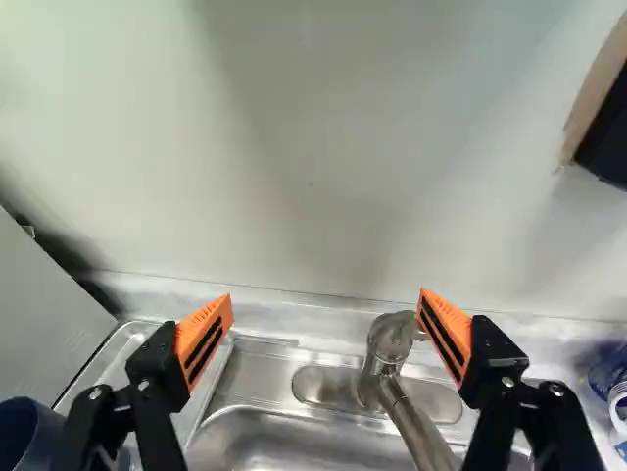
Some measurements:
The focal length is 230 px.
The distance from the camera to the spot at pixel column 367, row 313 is 38.5 cm.
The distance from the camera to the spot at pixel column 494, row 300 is 35.6 cm.
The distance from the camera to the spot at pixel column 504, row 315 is 36.7 cm.
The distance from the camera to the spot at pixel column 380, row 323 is 25.3 cm.
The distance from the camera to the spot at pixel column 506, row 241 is 28.4 cm.
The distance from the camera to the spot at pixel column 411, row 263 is 32.9 cm.
